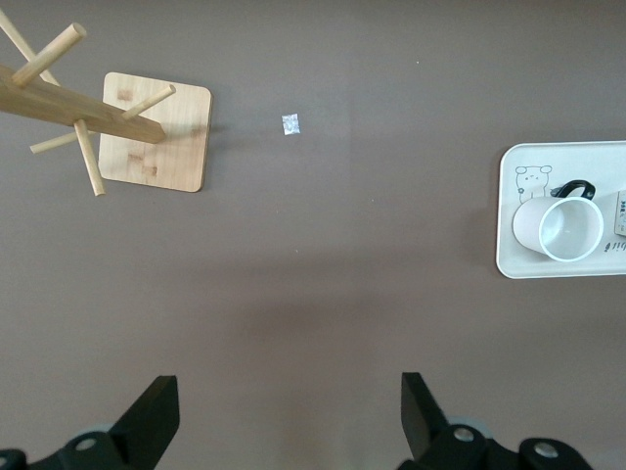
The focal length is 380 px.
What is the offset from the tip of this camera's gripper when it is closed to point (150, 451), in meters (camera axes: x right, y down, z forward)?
(-0.045, 0.008, -0.039)

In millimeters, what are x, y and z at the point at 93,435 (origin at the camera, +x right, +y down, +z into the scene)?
(-63, 55, 106)

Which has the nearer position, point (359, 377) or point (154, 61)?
point (154, 61)

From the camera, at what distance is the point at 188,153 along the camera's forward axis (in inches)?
23.00

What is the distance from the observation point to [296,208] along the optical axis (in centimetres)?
61.1

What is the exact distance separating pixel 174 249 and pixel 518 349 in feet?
2.012

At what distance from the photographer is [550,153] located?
604mm

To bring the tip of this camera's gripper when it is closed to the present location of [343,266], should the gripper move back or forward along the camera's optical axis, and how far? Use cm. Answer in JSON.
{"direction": "forward", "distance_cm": 46.4}

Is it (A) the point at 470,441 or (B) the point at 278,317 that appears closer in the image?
(A) the point at 470,441

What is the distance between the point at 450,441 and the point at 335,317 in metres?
0.545

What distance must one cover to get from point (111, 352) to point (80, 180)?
0.952ft

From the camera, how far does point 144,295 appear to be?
0.629 meters

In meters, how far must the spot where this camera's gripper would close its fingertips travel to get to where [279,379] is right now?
0.528

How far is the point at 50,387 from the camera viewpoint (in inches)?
25.64

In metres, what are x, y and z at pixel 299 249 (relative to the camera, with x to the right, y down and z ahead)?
(-0.027, 0.016, 0.622)

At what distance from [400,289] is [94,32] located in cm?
62.0

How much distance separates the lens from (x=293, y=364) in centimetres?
65.4

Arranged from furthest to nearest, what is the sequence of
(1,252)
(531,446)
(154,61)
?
(1,252) → (154,61) → (531,446)

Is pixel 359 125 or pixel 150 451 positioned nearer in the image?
pixel 150 451

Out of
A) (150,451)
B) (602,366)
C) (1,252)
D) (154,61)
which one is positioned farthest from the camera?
(602,366)

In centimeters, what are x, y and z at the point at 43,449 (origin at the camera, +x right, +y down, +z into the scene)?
(-48.5, 37.4, 67.0)

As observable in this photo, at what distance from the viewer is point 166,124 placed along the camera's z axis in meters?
0.576

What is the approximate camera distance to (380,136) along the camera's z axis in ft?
1.956

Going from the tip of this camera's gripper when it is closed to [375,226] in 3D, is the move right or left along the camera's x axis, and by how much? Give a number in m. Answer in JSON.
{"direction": "right", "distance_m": 0.106}

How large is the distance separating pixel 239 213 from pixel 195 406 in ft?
1.151

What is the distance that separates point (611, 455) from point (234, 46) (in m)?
0.970

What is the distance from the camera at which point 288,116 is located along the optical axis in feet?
1.930
